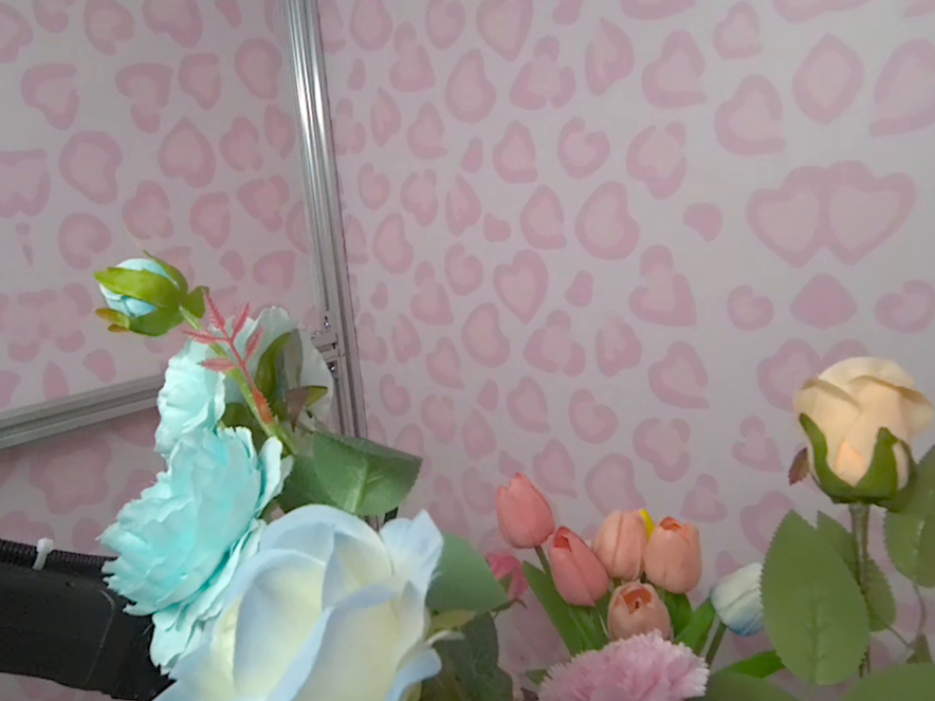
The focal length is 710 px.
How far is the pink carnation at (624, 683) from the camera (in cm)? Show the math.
True span: about 6.1 cm
Endpoints: (550, 670), (698, 696)
Span in pixels = sqrt((698 - 550)^2 + (696 - 670)^2) = 150 px
Distance from the camera = focal length * true span / span in pixels = 710 * 6.1 / 150 = 28.9 cm
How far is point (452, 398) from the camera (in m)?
0.906
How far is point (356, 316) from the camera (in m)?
0.996
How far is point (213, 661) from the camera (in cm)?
18.0
